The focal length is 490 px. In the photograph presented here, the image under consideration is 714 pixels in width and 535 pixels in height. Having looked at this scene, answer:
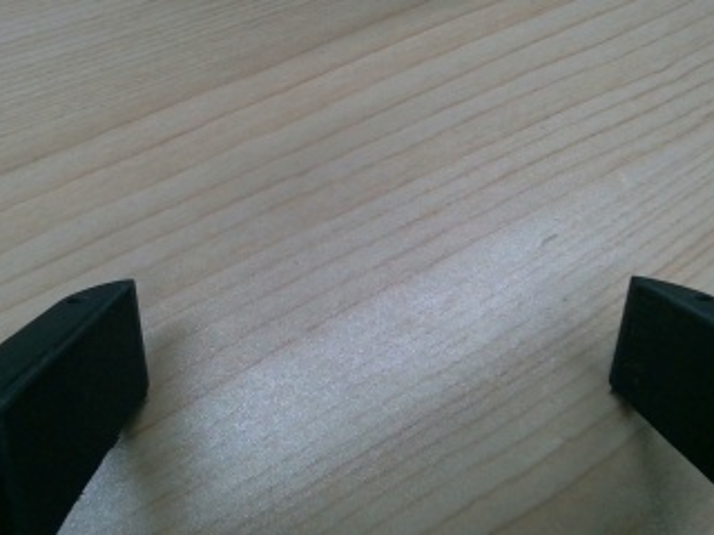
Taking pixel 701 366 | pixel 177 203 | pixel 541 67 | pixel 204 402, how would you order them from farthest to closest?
pixel 541 67, pixel 177 203, pixel 204 402, pixel 701 366

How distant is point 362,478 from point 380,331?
0.123 feet

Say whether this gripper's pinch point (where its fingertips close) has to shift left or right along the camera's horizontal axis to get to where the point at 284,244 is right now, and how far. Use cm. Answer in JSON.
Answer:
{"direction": "left", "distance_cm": 2.4}

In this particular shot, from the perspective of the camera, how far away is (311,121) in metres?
0.16

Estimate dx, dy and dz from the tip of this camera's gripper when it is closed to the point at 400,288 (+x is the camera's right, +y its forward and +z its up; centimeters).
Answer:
(1.0, 2.4, 0.2)

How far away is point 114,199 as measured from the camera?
0.478 ft

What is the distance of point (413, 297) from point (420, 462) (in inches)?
1.70

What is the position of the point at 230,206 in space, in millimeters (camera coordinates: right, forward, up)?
(-39, 147, 19)

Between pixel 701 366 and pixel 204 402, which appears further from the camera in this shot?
pixel 204 402

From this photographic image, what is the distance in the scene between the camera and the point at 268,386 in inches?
4.87

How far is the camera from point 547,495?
0.12 meters

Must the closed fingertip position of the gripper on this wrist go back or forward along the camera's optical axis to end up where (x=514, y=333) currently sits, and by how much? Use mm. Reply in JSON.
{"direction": "forward", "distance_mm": 20}

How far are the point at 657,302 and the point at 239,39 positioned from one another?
162mm

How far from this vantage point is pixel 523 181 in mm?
157

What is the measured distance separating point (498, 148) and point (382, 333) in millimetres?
75

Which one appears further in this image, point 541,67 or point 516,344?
point 541,67

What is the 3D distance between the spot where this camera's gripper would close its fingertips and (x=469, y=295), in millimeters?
38

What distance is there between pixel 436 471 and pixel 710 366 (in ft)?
0.20

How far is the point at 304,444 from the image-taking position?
11.8cm

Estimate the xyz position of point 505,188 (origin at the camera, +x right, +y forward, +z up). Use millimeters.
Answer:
(46, 155, 25)

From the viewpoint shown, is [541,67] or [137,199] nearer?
[137,199]

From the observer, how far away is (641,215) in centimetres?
15.4

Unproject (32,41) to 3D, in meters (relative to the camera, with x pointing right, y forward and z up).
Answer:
(-0.125, 0.178, 0.087)

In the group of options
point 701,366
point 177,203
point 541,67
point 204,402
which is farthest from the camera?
point 541,67

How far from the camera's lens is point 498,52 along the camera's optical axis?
18.2cm

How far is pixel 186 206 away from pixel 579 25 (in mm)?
162

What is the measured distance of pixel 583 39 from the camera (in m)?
0.19
